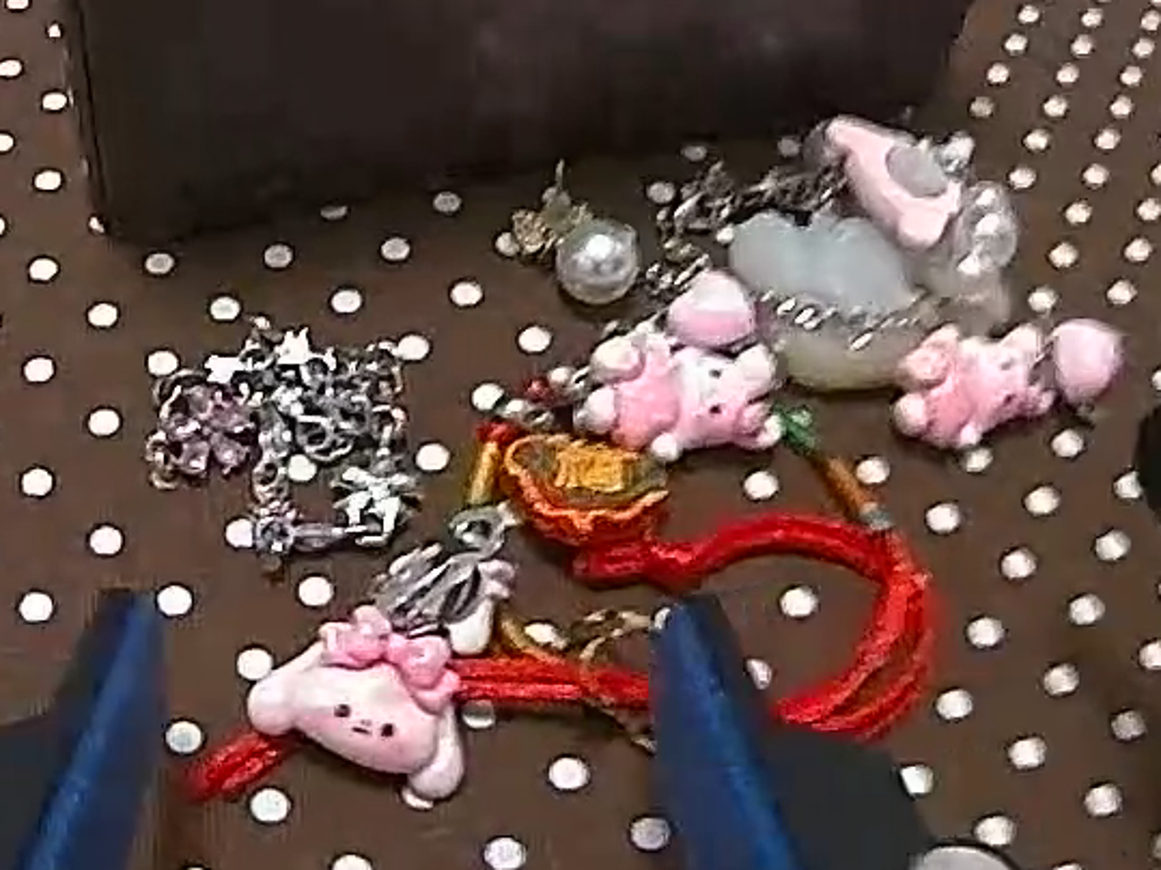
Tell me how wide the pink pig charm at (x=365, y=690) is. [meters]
0.020

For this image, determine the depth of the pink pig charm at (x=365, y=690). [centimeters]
13.6

